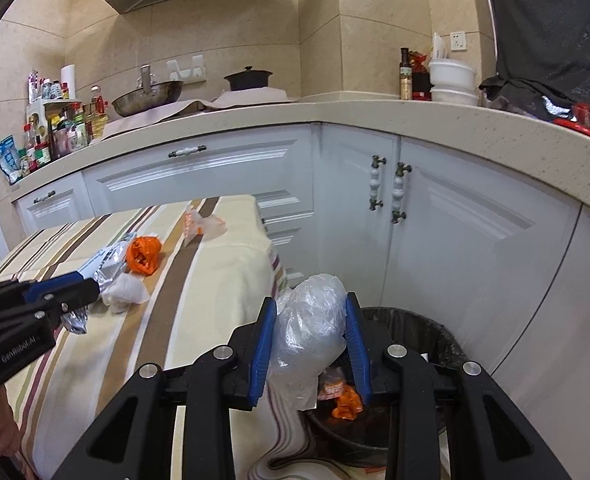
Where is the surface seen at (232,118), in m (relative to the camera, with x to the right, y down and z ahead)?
(-0.184, -0.349, 0.659)

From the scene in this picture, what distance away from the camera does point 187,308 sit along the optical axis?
22.1 centimetres

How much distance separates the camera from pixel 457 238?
32.9 centimetres

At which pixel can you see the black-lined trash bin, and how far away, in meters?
(446, 344), 0.338 meters

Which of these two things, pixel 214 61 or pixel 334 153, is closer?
pixel 334 153

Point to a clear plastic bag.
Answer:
(310, 336)

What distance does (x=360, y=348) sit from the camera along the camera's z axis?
7.9 centimetres

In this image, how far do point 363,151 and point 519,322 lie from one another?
1.561 feet

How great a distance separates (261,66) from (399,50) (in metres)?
0.684

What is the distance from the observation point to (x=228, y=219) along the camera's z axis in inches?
15.76

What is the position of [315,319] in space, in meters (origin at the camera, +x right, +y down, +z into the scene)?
(0.009, 0.035, 0.108)

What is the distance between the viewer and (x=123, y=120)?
0.708 metres

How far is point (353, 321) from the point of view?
0.097 meters

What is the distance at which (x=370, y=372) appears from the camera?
0.068 meters

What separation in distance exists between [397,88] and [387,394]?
1054 mm

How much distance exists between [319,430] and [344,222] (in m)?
0.572

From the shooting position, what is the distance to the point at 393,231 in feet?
1.644

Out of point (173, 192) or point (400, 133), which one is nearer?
point (400, 133)

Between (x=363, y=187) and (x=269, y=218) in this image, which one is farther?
(x=269, y=218)
